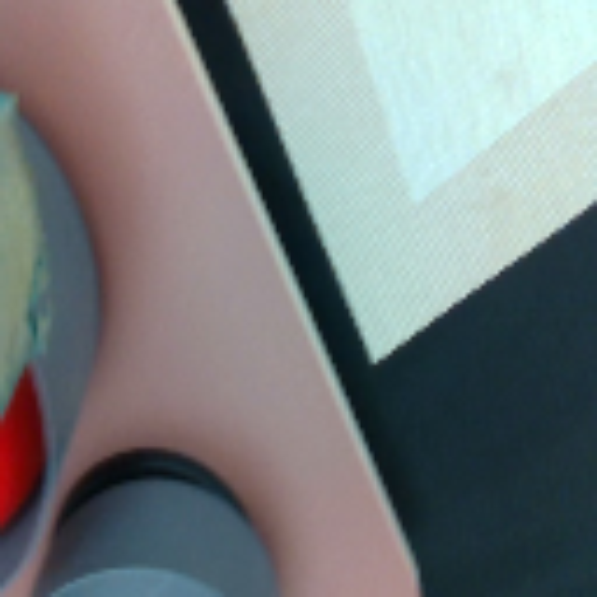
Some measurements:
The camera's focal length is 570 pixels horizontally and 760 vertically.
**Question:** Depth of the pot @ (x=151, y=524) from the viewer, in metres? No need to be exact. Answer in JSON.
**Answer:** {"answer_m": 0.24}

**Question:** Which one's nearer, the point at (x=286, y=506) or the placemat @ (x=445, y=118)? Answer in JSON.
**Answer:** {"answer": "placemat @ (x=445, y=118)"}

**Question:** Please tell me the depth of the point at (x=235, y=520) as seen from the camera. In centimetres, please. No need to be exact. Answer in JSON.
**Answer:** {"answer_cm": 27}

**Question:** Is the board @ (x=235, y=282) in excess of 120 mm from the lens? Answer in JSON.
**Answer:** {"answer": true}

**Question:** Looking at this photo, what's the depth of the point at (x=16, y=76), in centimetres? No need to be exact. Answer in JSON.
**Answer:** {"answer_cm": 23}

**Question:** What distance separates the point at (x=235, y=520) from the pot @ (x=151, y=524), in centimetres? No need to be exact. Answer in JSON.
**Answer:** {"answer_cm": 4}

